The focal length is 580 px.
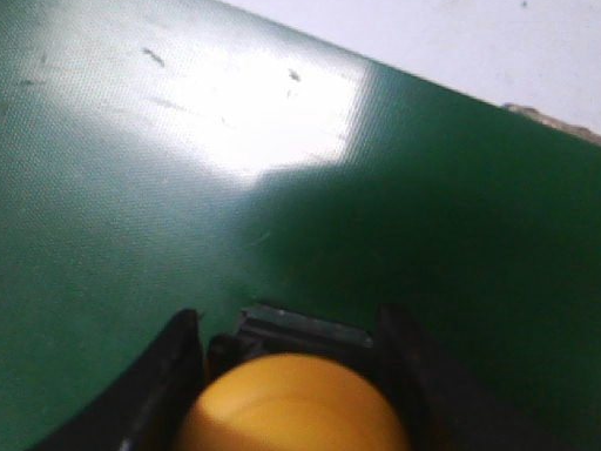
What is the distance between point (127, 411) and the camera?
3.09 inches

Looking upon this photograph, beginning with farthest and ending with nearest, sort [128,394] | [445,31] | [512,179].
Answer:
[445,31], [512,179], [128,394]

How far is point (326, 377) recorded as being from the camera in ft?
0.300

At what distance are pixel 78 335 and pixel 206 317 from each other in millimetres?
37

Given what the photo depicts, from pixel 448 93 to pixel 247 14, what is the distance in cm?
6.0

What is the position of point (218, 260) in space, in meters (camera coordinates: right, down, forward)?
(-0.023, 0.010, 0.163)

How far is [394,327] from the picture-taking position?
0.104m

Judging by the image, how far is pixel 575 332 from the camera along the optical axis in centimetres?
16.2

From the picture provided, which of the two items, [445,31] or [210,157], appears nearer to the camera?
[210,157]

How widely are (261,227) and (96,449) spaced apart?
0.319 feet

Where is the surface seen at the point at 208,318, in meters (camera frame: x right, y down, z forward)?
(-0.026, 0.026, 0.164)

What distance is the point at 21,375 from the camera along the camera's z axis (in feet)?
0.544

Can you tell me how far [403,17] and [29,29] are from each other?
5.47 inches

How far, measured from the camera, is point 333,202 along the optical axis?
162 mm

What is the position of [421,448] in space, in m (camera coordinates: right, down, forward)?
(0.017, 0.032, 0.086)

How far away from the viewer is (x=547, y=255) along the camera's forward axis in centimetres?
16.1

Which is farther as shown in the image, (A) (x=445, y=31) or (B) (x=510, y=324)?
(A) (x=445, y=31)

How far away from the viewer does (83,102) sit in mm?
162

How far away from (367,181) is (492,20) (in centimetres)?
11.2

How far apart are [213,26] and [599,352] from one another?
0.139 meters

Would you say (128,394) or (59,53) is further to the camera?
(59,53)

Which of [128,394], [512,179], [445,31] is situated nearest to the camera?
[128,394]

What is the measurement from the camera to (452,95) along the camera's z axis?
15.9 centimetres
